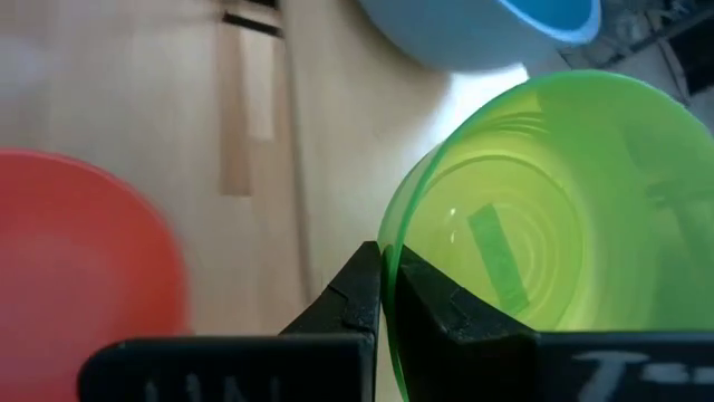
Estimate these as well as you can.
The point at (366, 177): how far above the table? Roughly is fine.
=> 15cm
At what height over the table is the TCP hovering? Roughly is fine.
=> 19cm
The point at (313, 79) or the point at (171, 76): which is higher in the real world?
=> the point at (313, 79)
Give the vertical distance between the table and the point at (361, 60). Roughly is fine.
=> 15cm
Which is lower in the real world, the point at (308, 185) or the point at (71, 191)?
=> the point at (71, 191)
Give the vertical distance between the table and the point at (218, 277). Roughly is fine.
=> 0cm
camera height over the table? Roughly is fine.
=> 27cm
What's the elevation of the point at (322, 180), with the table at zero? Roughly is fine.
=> 15cm
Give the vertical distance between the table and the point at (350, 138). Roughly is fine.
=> 15cm
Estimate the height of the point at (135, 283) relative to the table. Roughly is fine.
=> 3cm
